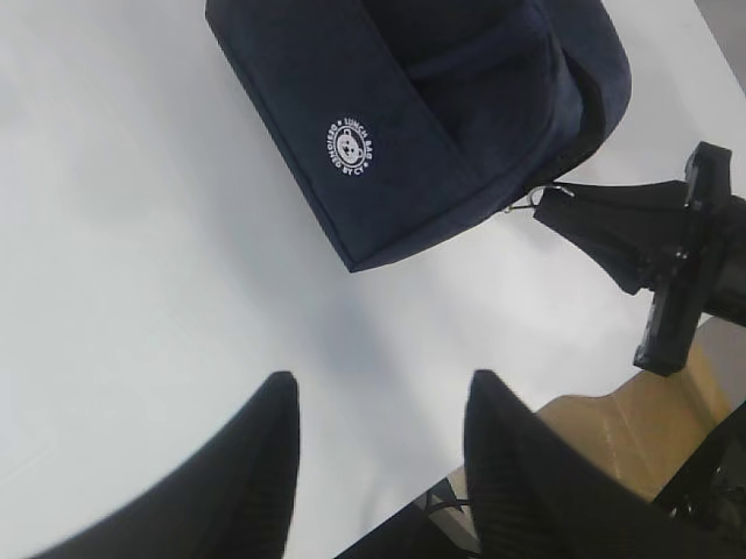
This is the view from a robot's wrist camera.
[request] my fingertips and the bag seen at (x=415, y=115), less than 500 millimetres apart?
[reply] Yes.
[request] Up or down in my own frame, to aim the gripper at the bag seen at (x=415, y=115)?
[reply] Up.
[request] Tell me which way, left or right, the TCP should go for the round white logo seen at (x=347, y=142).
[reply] left
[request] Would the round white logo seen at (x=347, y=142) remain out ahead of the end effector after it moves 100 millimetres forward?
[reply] Yes.
